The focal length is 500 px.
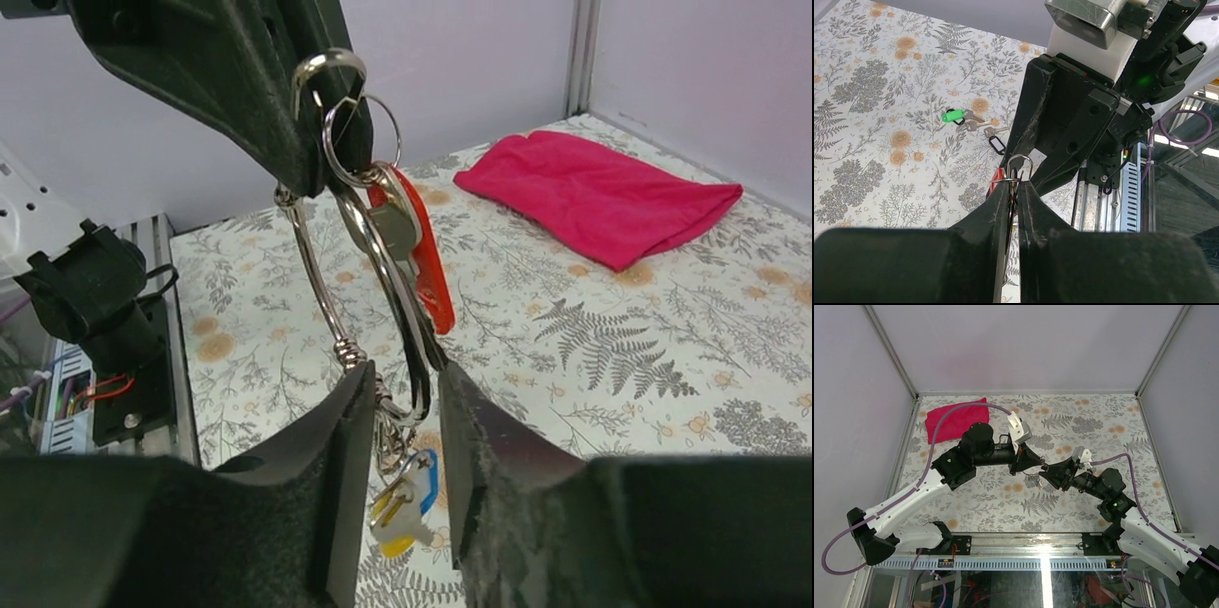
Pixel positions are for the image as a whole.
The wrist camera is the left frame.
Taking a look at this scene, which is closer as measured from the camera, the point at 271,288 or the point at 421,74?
the point at 271,288

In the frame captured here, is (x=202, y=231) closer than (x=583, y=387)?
No

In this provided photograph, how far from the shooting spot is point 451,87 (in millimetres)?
793

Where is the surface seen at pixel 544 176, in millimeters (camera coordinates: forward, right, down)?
(669, 182, -180)

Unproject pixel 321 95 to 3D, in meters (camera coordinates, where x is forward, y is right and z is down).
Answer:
(0.097, -0.017, -0.042)

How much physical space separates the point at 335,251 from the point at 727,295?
436mm

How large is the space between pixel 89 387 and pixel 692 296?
0.615 meters

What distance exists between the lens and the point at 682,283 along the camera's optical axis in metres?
0.516

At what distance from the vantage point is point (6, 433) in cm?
46.7

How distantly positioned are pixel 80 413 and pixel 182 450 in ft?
0.415

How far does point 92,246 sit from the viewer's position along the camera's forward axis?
0.408m

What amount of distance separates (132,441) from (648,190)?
639 millimetres

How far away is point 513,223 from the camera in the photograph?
627 millimetres

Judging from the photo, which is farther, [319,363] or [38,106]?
[38,106]

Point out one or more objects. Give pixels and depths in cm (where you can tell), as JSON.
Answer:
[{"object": "pink cloth", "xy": [602, 190], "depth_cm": 63.8}, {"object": "red-tagged key", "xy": [431, 267]}, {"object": "keyring", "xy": [328, 127]}]

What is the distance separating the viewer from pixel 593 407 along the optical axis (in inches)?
16.42

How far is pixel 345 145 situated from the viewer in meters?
0.101

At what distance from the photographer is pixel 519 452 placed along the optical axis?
0.080m
